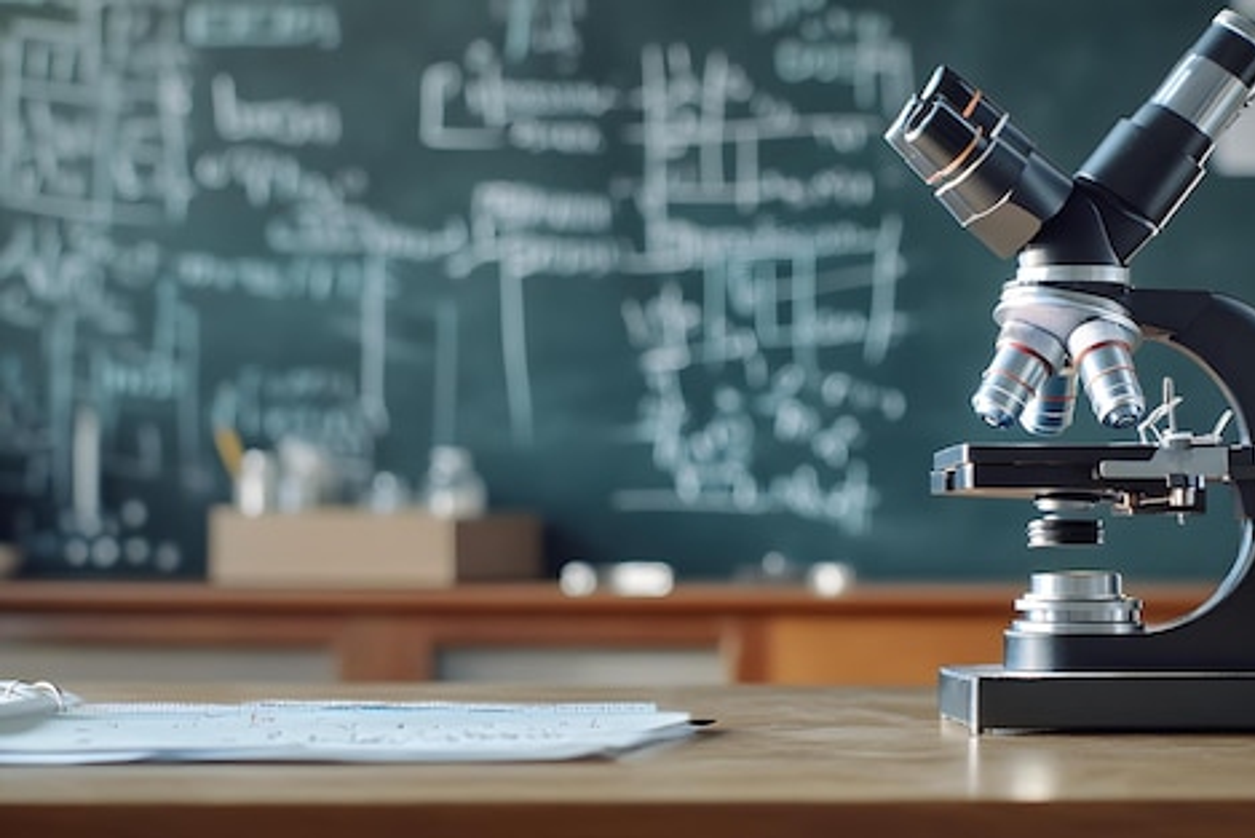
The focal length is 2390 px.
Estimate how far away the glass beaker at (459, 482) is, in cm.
356.1
